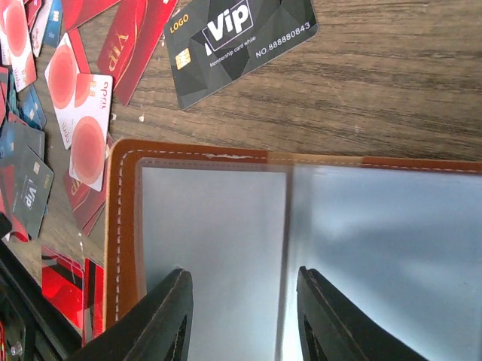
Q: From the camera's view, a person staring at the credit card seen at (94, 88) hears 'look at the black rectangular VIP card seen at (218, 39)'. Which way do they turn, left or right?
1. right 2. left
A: 1
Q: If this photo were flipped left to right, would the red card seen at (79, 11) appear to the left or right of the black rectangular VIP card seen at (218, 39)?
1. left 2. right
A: 2
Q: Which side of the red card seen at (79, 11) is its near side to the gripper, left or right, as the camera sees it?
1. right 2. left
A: 1
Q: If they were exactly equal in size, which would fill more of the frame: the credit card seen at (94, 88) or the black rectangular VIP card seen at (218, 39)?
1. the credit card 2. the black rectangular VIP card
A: 2
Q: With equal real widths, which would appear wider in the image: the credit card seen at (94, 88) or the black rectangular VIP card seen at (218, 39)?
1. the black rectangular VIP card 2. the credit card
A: 1
